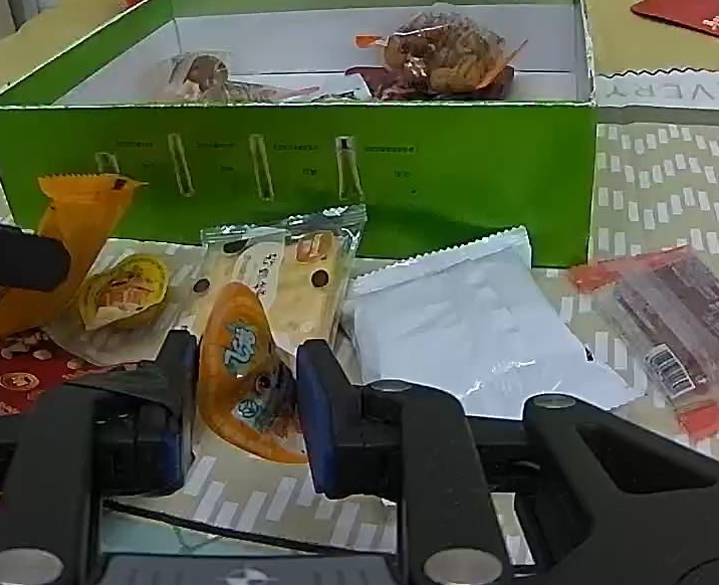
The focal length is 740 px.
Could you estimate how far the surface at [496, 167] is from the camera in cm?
26.9
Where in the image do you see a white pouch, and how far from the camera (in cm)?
[469, 329], 22.8 cm
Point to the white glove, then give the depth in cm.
Not visible.
